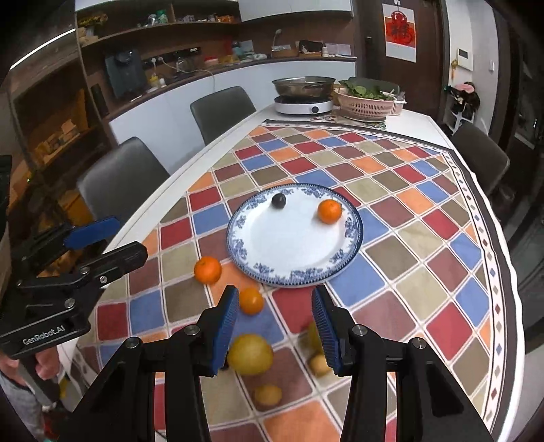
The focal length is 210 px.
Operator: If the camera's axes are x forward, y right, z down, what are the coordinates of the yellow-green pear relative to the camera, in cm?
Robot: (18.1, -2.4, 11.8)
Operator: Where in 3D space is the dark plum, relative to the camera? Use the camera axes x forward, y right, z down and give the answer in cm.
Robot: (36.4, 0.5, -5.8)
